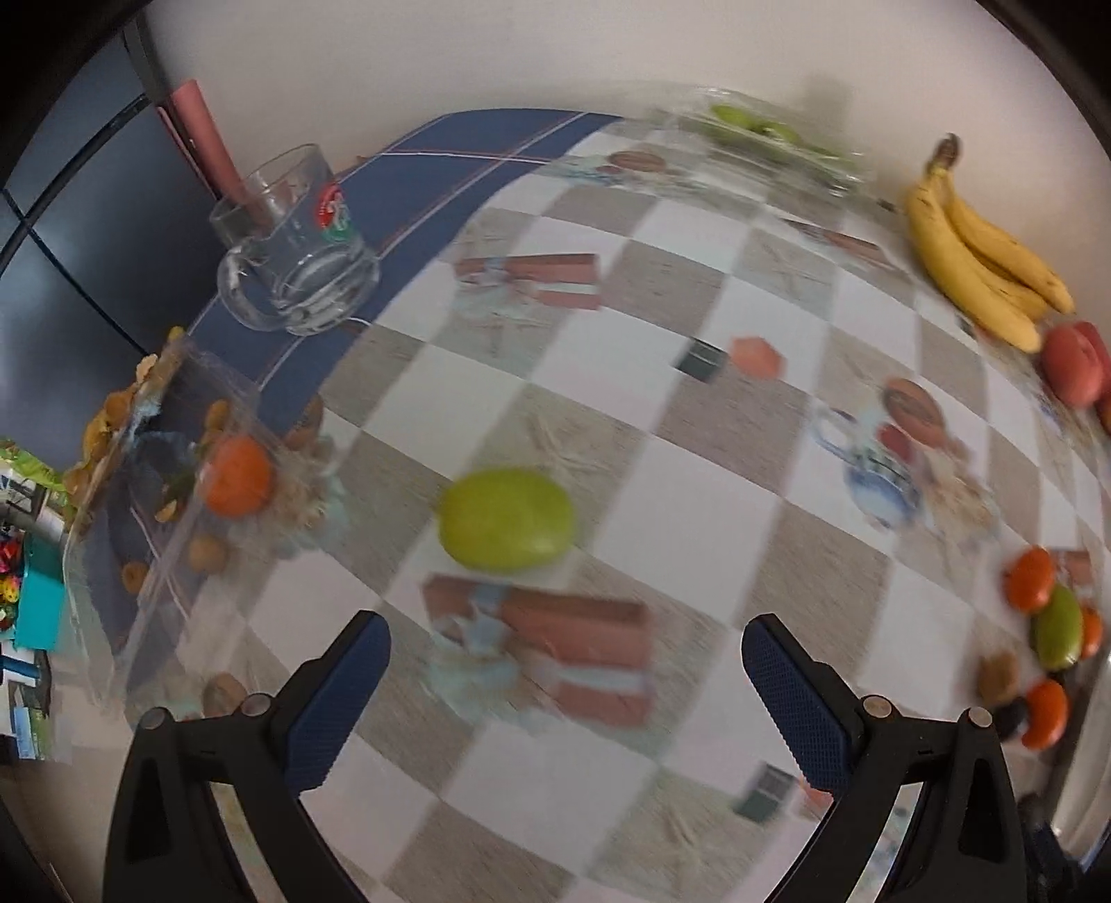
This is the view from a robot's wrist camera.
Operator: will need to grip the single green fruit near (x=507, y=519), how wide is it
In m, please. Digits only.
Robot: 0.050
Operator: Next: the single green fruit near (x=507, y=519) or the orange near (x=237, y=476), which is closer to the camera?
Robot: single green fruit
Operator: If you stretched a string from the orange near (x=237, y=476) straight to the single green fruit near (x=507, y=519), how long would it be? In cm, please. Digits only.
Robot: 14.7
